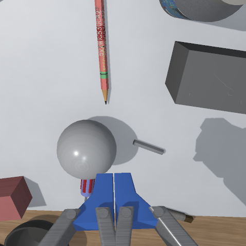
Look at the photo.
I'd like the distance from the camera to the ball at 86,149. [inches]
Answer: 9.1 inches
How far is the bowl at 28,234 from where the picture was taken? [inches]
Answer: 14.5 inches
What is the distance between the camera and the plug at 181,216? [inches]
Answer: 13.2 inches
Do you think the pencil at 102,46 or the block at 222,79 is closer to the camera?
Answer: the block
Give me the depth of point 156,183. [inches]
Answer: 12.7 inches
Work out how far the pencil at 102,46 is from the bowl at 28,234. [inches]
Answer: 12.3 inches
